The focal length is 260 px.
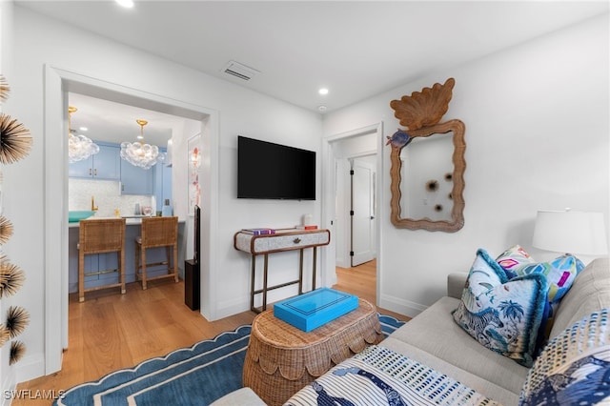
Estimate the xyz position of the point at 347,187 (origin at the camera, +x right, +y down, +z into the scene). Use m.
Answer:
(0.81, -0.30, 5.01)

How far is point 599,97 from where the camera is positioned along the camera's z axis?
1.80 metres

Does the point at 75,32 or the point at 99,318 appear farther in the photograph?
the point at 99,318

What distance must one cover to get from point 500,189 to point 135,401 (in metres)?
3.03

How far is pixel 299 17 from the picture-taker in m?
1.85

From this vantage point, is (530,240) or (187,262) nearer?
(530,240)

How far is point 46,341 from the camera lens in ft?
5.92

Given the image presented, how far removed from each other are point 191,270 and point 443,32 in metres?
3.25

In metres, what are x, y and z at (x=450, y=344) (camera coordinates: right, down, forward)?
(0.75, 0.73, 1.35)

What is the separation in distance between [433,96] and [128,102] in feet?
9.18

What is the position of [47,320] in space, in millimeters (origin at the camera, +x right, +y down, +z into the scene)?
(-1790, 817, 1810)

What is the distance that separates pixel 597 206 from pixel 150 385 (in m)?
3.24

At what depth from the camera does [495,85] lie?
224 centimetres

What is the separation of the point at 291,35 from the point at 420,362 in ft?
7.57

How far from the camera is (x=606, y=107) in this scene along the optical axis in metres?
1.77

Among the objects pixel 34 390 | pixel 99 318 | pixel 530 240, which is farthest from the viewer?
pixel 99 318

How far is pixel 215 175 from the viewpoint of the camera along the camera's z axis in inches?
106

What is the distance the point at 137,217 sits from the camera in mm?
4145

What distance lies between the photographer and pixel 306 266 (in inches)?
141

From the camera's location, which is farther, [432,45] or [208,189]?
[208,189]

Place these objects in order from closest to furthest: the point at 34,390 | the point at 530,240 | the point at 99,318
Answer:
1. the point at 34,390
2. the point at 530,240
3. the point at 99,318

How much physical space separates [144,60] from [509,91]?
312 centimetres

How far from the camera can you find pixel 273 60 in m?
2.40
